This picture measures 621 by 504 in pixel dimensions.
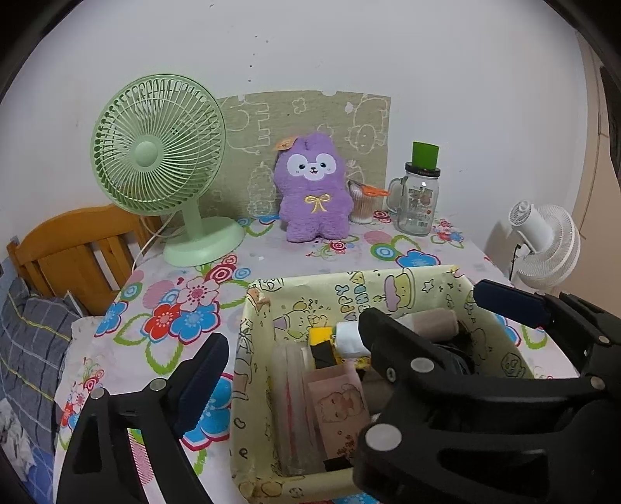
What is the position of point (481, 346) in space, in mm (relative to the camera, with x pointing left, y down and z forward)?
(-141, 63, 156)

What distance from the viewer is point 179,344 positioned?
9.89 inches

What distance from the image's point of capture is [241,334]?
0.146 metres

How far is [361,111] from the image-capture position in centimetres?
42.6

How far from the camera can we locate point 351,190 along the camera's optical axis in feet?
1.557

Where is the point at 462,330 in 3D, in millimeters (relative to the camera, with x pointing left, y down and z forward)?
(-131, 52, 175)

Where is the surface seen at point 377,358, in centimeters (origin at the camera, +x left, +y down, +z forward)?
(-2.3, 3.1, 7.7)

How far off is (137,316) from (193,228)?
0.642 ft

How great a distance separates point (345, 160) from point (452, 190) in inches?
12.60

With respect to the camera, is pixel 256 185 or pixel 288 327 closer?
pixel 288 327

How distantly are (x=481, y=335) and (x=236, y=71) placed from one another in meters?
0.575

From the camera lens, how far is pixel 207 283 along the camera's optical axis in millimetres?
346

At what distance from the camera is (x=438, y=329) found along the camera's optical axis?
15.0cm

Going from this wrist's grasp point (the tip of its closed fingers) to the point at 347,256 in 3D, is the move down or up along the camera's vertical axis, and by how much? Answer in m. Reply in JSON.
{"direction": "up", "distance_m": 0.060}

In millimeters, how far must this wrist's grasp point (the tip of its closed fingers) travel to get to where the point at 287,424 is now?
72

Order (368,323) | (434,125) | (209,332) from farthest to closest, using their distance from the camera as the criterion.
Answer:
(434,125), (209,332), (368,323)

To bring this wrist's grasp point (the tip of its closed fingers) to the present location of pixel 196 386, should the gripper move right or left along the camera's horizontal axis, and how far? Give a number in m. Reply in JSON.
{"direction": "left", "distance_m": 0.043}

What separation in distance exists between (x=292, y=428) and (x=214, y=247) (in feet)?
1.140

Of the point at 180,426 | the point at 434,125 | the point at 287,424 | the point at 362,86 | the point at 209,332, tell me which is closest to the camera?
the point at 180,426

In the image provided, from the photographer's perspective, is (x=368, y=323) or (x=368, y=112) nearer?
(x=368, y=323)

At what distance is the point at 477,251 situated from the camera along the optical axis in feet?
1.346

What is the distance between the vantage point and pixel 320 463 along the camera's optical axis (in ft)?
0.400

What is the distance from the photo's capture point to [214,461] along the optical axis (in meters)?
0.146

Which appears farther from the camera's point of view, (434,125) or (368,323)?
(434,125)

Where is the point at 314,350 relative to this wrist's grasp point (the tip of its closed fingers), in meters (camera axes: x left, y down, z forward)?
(-0.002, 0.031, 0.060)

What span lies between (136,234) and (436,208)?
31.36 inches

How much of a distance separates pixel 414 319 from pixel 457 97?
0.600 meters
